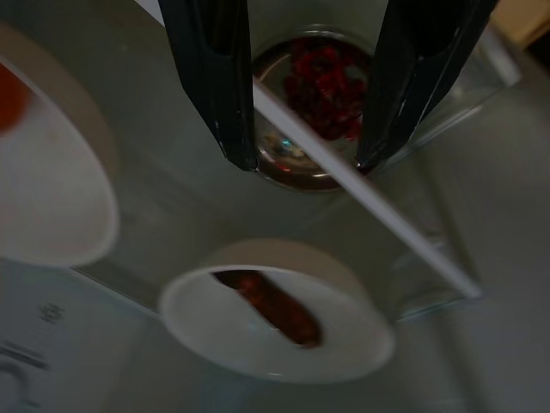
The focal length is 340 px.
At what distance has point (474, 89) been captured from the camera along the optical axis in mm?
373

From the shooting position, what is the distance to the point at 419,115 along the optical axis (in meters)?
0.078

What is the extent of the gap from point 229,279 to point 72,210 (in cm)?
10.7

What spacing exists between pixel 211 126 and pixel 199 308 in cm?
19.9

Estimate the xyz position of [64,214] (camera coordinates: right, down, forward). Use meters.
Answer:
(-0.122, 0.001, 0.194)

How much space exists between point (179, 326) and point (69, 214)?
110mm

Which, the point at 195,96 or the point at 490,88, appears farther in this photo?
the point at 490,88

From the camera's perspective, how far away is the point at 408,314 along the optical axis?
27.6cm

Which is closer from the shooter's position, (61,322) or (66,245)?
(66,245)

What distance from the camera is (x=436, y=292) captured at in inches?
10.57

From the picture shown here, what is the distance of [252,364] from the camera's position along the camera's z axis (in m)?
0.282

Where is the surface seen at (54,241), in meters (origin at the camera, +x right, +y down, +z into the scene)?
(-0.130, 0.017, 0.197)

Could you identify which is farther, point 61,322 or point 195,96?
point 61,322

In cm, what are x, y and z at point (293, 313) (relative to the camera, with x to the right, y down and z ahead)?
(1.3, 7.8, 26.1)

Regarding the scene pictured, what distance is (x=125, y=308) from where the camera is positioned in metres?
0.360

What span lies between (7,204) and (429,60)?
0.218m

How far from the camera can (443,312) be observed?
0.256 metres

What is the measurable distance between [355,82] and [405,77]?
0.300 metres

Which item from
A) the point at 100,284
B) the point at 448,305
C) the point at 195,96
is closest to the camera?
the point at 195,96

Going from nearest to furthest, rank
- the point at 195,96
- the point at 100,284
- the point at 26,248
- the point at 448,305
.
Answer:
the point at 195,96 → the point at 26,248 → the point at 448,305 → the point at 100,284

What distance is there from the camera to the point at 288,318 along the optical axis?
0.260 metres

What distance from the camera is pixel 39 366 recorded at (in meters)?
0.292

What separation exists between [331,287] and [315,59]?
0.786 ft
